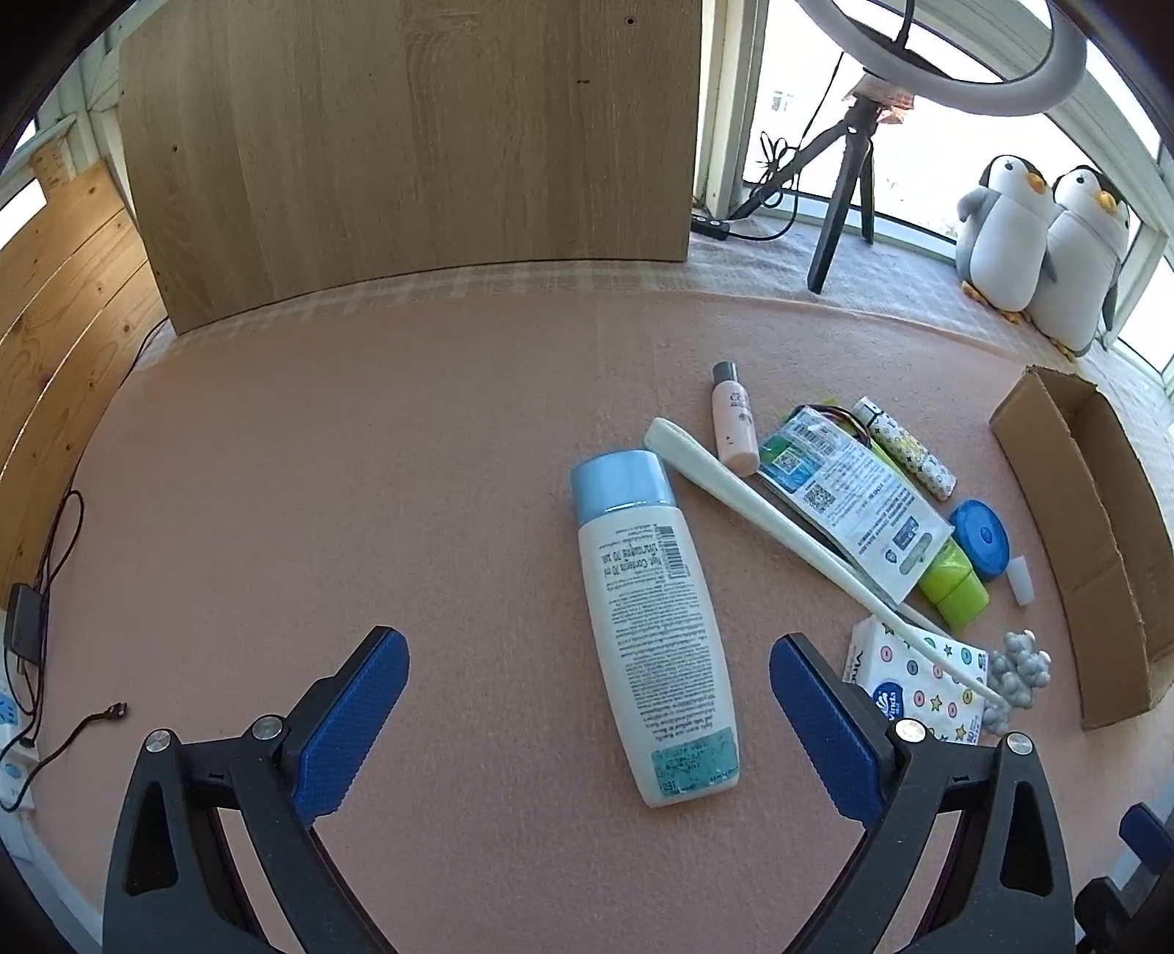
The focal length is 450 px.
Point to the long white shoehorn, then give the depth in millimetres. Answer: <793, 544>, 201 millimeters
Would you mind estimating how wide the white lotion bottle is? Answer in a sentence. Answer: From the image, the width of the white lotion bottle is estimated at 50 millimeters.
